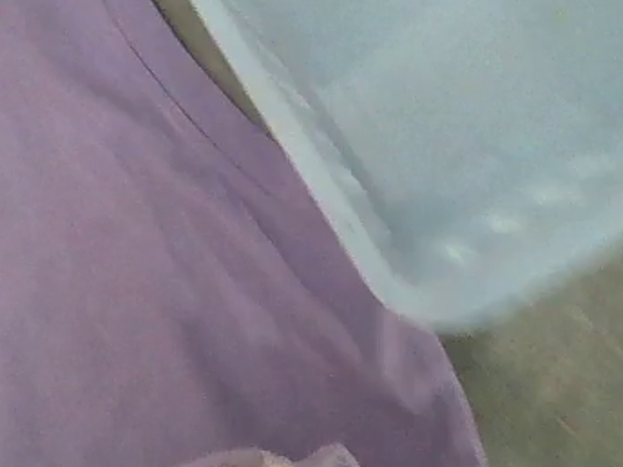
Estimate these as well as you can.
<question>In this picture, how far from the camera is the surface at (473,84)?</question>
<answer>242 mm</answer>
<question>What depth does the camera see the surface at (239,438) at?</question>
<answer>252 mm</answer>
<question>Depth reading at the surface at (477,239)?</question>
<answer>241 mm</answer>
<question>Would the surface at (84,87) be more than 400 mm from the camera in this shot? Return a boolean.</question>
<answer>false</answer>
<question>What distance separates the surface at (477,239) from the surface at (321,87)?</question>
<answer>75 mm</answer>
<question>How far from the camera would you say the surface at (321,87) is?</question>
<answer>248 mm</answer>
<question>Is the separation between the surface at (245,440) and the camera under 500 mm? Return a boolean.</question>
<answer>true</answer>
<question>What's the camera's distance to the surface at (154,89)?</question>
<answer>256 mm</answer>
